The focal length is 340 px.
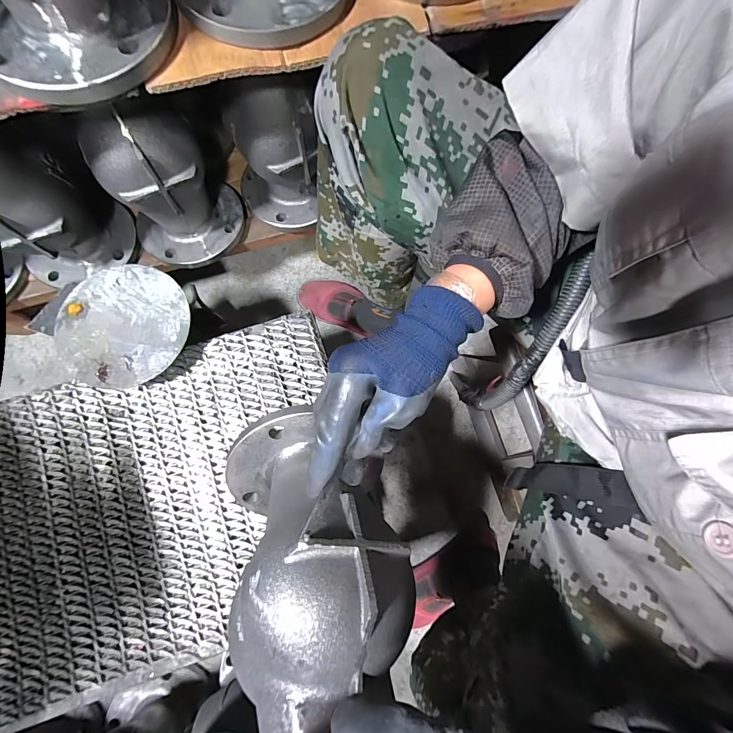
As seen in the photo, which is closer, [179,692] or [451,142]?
[451,142]

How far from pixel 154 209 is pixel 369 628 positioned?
52.9cm

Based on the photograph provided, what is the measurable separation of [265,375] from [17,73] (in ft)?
1.157

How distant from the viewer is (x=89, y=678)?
0.402 meters

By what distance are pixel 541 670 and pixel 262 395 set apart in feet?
1.309

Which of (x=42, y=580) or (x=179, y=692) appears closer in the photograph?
(x=42, y=580)

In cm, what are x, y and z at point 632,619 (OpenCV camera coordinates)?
(19.1, 18.2, 24.7)

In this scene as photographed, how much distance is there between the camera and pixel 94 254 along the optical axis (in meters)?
0.544

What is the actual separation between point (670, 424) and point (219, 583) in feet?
1.625

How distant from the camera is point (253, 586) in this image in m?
0.236

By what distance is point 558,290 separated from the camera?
349mm

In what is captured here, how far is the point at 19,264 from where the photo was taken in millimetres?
534

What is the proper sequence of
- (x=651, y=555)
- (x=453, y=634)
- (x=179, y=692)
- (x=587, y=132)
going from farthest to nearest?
1. (x=179, y=692)
2. (x=453, y=634)
3. (x=651, y=555)
4. (x=587, y=132)

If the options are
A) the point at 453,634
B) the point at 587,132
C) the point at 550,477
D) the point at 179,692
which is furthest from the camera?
the point at 179,692

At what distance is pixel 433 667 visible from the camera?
38.5 centimetres

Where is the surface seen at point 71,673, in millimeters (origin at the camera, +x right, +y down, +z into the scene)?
(-346, 360, 403)

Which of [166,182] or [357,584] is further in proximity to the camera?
[166,182]

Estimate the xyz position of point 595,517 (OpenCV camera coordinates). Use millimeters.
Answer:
(206, 136, 309)

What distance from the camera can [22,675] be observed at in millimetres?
401

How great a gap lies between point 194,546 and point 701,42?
0.605 m

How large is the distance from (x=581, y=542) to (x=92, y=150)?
64.7 cm

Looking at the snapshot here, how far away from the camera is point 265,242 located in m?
0.603

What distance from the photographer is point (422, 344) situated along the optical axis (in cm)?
24.2
